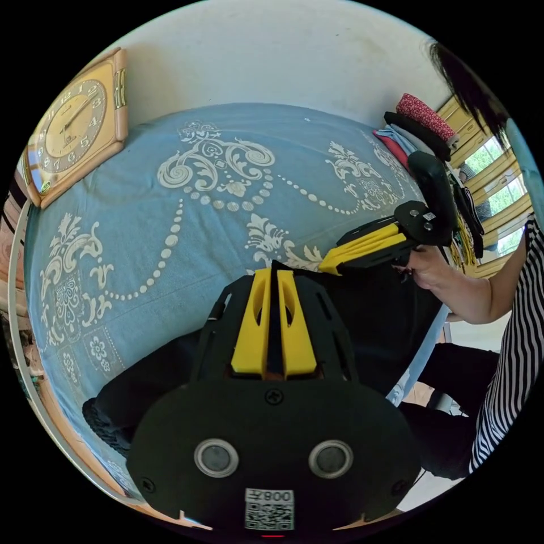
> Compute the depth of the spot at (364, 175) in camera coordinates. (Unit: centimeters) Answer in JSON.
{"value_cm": 40.9}
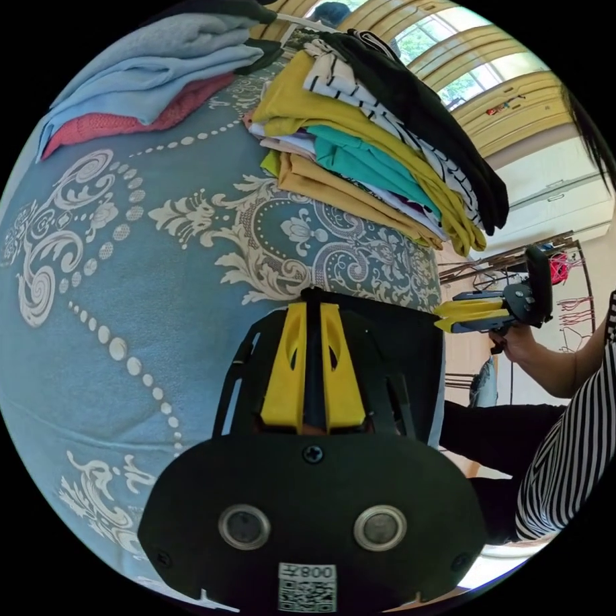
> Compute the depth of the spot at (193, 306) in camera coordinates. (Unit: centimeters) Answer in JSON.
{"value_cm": 18.1}
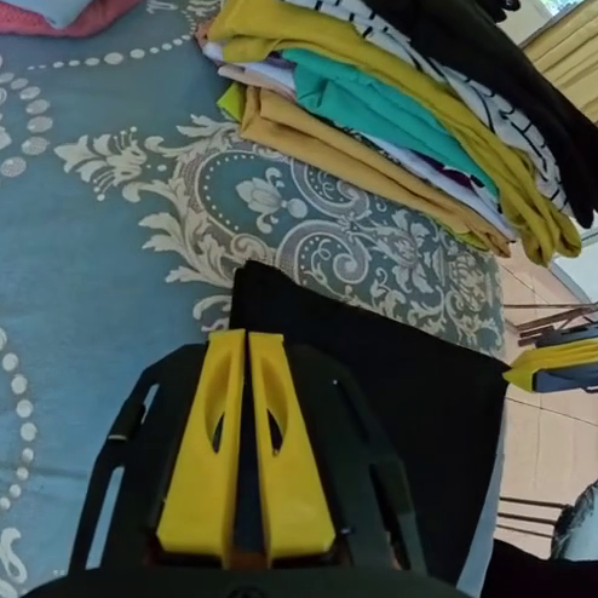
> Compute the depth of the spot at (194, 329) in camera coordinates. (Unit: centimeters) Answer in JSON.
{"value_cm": 25.4}
